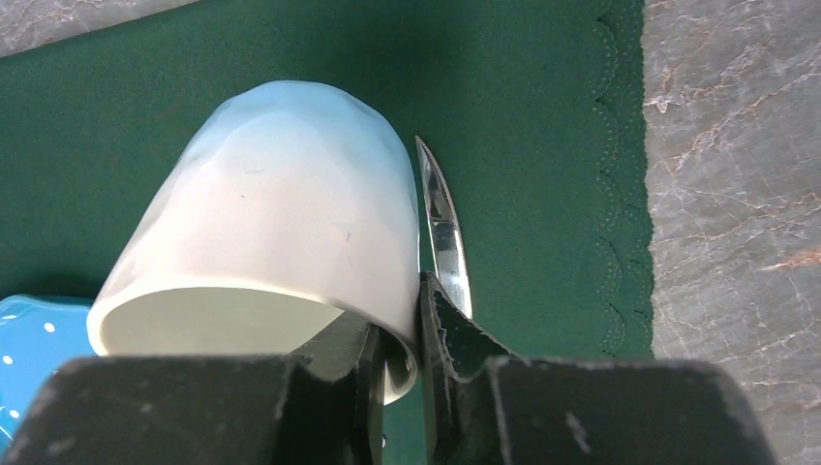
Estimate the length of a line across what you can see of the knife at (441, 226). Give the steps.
Real size: about 1.8 cm
Opposite edges: (428, 229), (458, 224)
Apparent size = sqrt((458 - 428)^2 + (229 - 224)^2) = 30 px
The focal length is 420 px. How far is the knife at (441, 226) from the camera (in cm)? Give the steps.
Depth = focal length * real size / apparent size = 420 * 1.8 / 30 = 25.2 cm
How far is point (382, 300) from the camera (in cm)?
10.6
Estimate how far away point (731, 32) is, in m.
0.199
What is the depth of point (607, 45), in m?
0.202
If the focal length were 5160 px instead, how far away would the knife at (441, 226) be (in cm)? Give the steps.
Depth = focal length * real size / apparent size = 5160 * 1.8 / 30 = 309.6 cm
